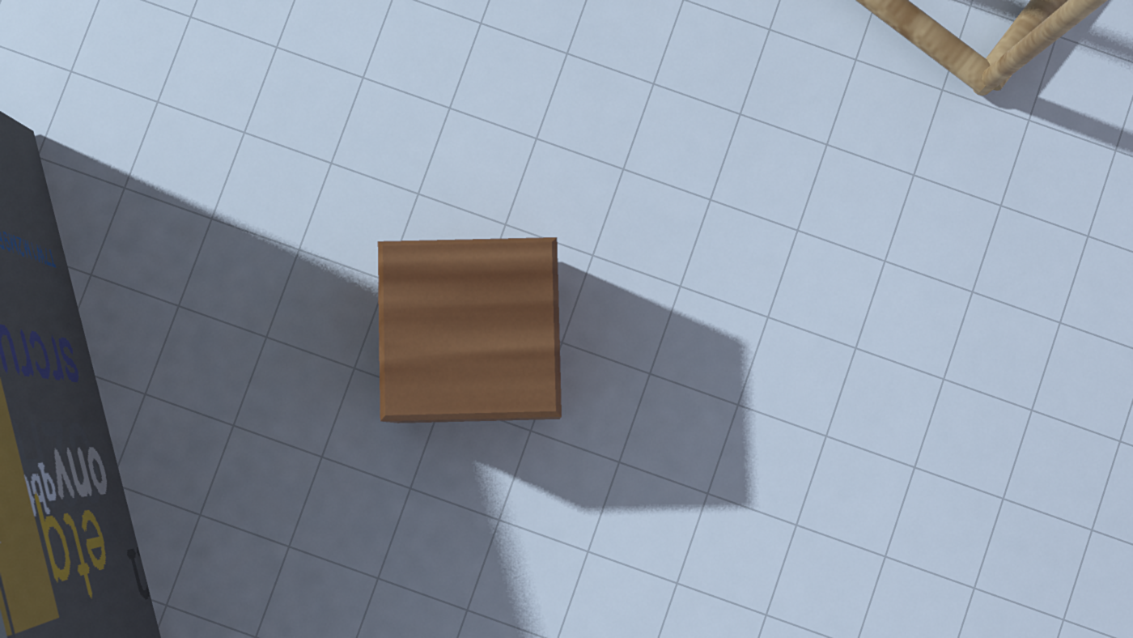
What is the true 3D distance from the cube seen at <468, 330> to the spot at <667, 242>? No need to be exact.
Answer:
5 cm.
What's the distance to the spot at <667, 242> from the camera position? No need to be exact.
Answer:
25 cm.
Determine the distance from the spot at <1065, 448> to the spot at <468, 296>. No need to be exact.
Answer:
11 cm.
If you stretched a string from the spot at <453, 342> straight to the spot at <1108, 402>, how long would it be? No need to be exact.
Answer:
12 cm.
Tell me if the spot at <453, 342> is farther away than the spot at <812, 48>. Reply YES or NO.
Answer:
NO.
